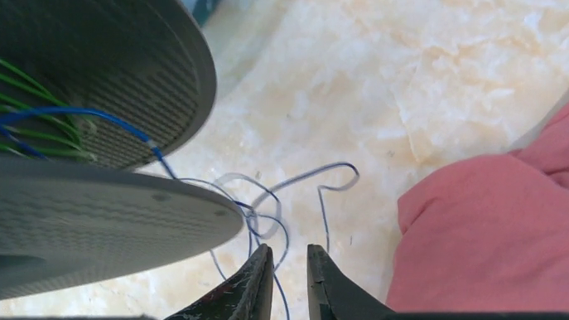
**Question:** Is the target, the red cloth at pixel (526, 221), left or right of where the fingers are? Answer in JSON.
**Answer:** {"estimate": "right"}

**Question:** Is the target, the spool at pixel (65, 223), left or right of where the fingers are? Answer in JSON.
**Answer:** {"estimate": "left"}

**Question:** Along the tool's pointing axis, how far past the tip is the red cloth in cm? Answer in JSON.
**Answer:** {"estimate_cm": 5.9}

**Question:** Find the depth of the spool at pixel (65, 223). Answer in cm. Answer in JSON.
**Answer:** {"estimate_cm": 8.7}

